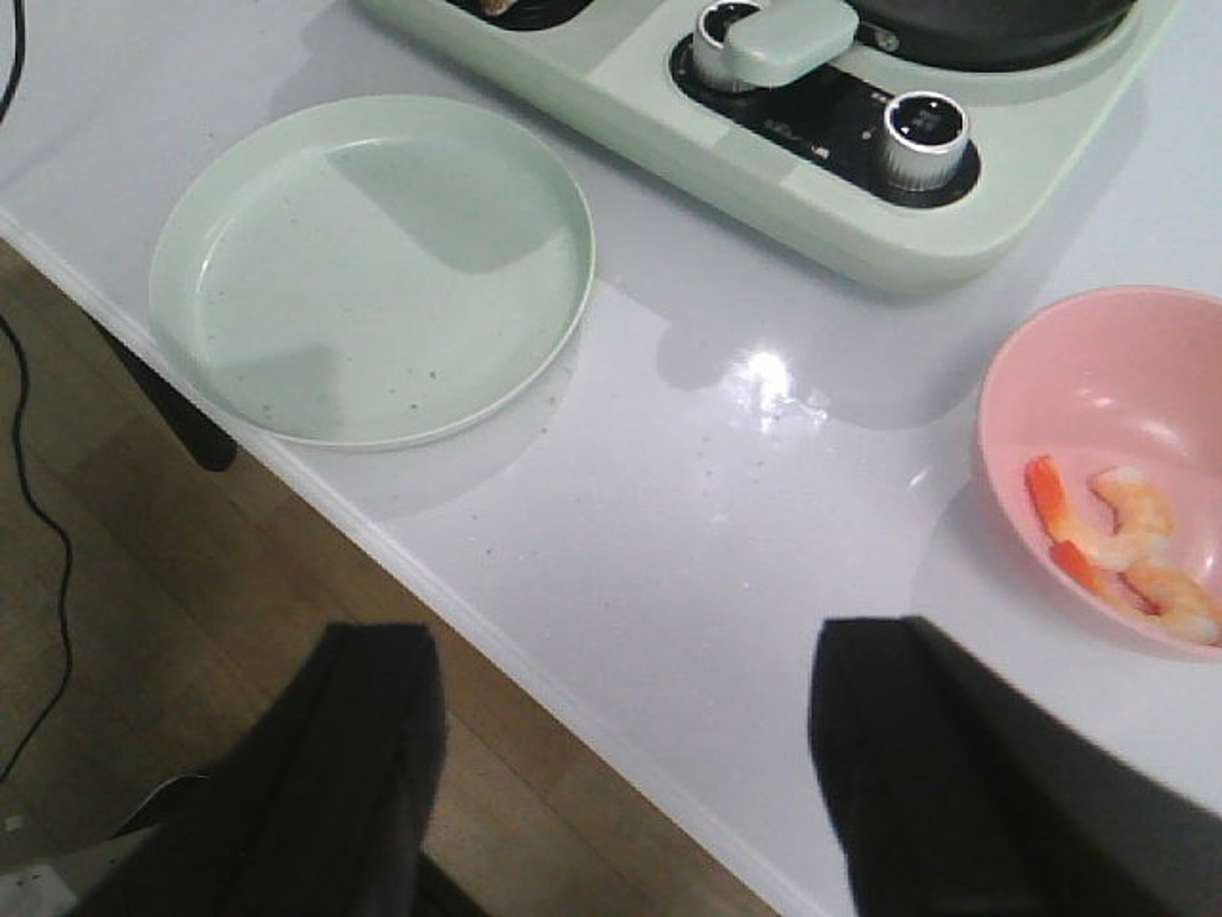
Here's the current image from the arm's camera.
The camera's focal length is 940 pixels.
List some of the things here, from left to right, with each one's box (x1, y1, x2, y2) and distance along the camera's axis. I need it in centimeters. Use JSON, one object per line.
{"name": "light green plate", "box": [151, 96, 594, 449], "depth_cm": 41.4}
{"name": "light green electric stove", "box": [363, 0, 1178, 290], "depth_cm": 36.7}
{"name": "pink bowl", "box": [978, 287, 1222, 659], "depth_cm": 35.5}
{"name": "shrimp", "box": [1025, 455, 1174, 571], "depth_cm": 34.4}
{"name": "shrimp", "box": [1050, 541, 1144, 615], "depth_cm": 33.9}
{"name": "shrimp", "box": [1123, 560, 1222, 644], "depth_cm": 31.9}

